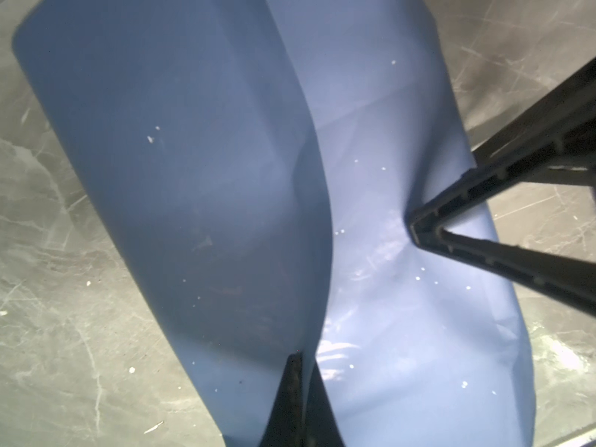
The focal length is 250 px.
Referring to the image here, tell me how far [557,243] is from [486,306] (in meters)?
0.154

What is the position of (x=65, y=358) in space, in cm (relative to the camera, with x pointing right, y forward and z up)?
(-18.8, 20.4, -10.3)

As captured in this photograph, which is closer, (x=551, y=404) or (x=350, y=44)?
(x=350, y=44)

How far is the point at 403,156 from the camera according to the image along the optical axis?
0.109 m

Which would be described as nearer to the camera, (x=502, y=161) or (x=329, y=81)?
(x=502, y=161)

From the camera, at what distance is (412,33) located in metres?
0.103

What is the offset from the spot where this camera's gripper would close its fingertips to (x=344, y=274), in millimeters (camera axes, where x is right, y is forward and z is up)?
(20, 22, 29)

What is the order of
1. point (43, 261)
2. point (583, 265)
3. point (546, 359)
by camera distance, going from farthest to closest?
1. point (546, 359)
2. point (43, 261)
3. point (583, 265)

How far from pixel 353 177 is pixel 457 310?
0.257 ft

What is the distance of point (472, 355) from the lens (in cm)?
11.8

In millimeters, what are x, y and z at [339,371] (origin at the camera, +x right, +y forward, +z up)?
(19, 115, -65)

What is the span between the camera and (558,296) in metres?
0.078

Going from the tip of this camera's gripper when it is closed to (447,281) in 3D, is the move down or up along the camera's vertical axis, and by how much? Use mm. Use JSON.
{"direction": "up", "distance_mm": 26}

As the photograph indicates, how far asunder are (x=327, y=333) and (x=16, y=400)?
0.908ft

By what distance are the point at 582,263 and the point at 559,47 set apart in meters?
0.206

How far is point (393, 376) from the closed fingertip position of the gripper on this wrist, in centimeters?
5.3

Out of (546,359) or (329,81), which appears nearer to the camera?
(329,81)

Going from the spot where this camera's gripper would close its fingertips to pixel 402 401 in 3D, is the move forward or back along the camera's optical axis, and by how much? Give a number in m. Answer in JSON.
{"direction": "forward", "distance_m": 0.024}

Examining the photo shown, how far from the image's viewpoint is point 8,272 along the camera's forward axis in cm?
19.5

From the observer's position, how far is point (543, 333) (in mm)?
212

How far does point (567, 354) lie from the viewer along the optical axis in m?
0.215

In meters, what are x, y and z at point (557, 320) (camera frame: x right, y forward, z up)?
(0.227, 0.211, -0.079)

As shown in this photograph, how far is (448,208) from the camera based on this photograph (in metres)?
0.098

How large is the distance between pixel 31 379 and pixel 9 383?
18 mm

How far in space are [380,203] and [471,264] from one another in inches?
1.67

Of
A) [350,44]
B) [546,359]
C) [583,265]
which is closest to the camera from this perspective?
[583,265]

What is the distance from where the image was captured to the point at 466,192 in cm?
9.2
